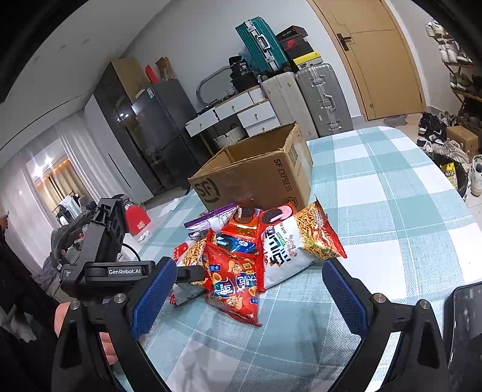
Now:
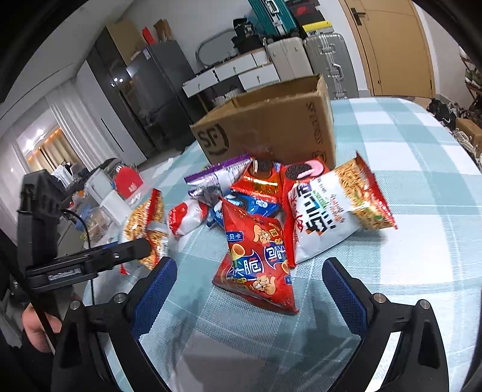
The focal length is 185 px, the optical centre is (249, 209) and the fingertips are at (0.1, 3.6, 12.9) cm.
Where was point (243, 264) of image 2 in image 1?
[220, 286]
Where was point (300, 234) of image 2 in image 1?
[266, 266]
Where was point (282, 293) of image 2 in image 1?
[248, 309]
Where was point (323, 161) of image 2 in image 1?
[294, 205]
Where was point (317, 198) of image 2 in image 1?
[279, 238]
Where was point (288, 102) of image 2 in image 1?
[260, 160]
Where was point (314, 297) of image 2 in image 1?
[277, 313]
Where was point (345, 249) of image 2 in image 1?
[305, 276]
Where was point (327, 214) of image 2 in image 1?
[284, 250]
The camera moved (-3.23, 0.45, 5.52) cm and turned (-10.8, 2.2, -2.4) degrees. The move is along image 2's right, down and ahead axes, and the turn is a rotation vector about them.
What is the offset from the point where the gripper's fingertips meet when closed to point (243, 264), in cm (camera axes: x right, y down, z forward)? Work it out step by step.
Match in image 1: (220, 286)
Lens distortion: too large to triangulate
Estimated depth ≈ 11.9 cm
Right of the camera = (x - centre x) * depth / focal length = (243 - 249) * 11.9 / 185 = -0.4 cm
Down from the camera = (y - centre y) * depth / focal length = (264 - 209) * 11.9 / 185 = 3.5 cm
Offset = (right, down, depth) - fingertips = (-0.4, 3.5, 11.9) - (0.1, 3.6, 12.9) = (-0.5, -0.1, -1.0) cm
If I closed now, would that point be between the fingertips? yes
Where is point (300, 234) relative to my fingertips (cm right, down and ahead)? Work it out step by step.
Match in image 1: (266, 266)
Lens distortion: small
With the camera's turn undone = (266, 266) rotated by (10.8, -2.2, 2.4) degrees = (257, 230)
Shift in x = 257 - 300 = -43 px
Pixels from centre = 257 - 249 = 8 px
Depth = (focal length * move right - pixels from centre * move ahead) / shift = (185 * (-3.23) - 8 * 5.52) / (-43) = (-597.55 - 44.16) / (-43) = -641.71 / (-43) = 14.9 cm
Right of the camera ≈ 4.3 cm
Down from the camera ≈ 2.1 cm
Offset = (right, down, depth) - fingertips = (4.3, 2.1, 14.9) - (0.1, 3.6, 12.9) = (4.2, -1.5, 2.0) cm
If I closed now, would that point be between the fingertips? no
